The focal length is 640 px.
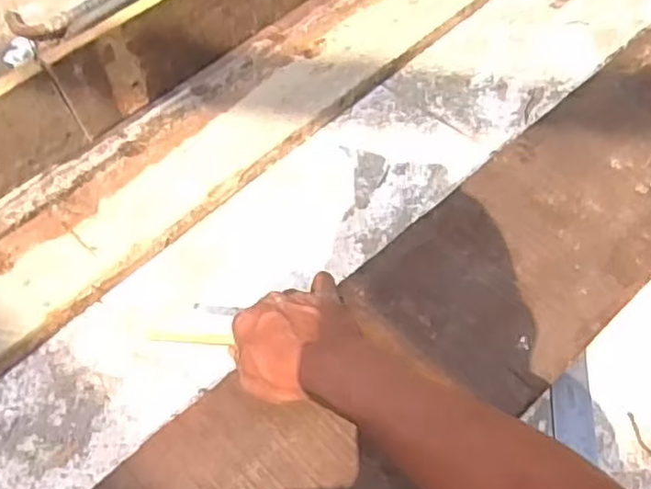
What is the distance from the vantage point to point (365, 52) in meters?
0.76

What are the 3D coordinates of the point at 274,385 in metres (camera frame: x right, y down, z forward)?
(-0.033, 0.099, 0.444)

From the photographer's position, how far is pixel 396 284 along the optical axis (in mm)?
564

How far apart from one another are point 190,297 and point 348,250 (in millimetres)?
162

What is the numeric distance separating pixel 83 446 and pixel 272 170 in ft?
1.07

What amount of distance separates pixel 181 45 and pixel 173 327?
308 millimetres

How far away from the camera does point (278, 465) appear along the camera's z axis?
0.49m

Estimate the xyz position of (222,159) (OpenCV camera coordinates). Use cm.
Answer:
(-10.2, -8.5, 68.6)

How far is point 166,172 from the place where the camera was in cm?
67.9

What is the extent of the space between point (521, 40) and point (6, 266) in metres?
0.63

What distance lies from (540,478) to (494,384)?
0.20 metres

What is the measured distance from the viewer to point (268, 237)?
2.178 ft

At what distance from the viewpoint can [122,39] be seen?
66.6cm

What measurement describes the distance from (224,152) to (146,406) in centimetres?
26.9

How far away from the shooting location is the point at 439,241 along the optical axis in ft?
1.92

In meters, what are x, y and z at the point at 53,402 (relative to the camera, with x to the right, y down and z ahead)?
(-0.237, 0.142, 0.585)

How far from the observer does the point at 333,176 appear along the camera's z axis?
70.2 centimetres

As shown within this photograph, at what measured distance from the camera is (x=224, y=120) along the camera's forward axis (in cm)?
71.5
